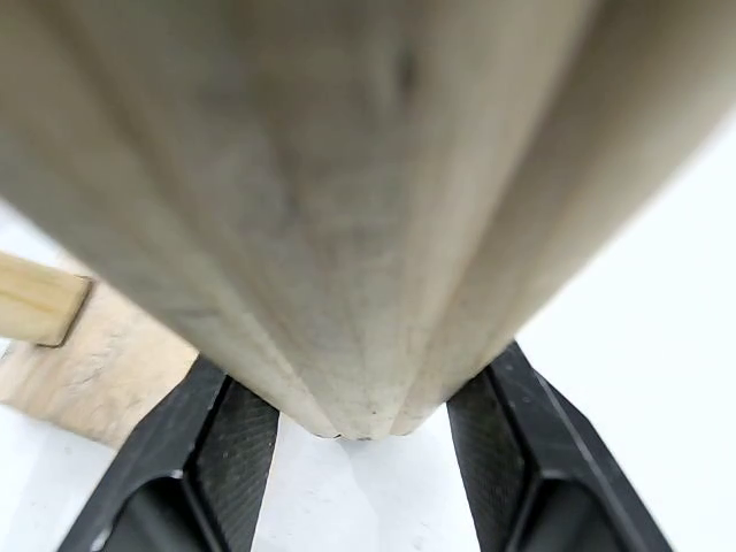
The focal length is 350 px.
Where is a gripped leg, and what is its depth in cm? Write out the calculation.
Position in the image: (346, 207)
Endpoints: (30, 219), (627, 219)
Apparent size = 627 − 30 = 597 px
Real size ≈ 6.7 cm
Depth = focal length × real size ÷ apparent size = 350 × 6.7 ÷ 597 = 3.9 cm
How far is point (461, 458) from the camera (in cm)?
7.4
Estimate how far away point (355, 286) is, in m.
0.047
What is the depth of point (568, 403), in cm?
6.1
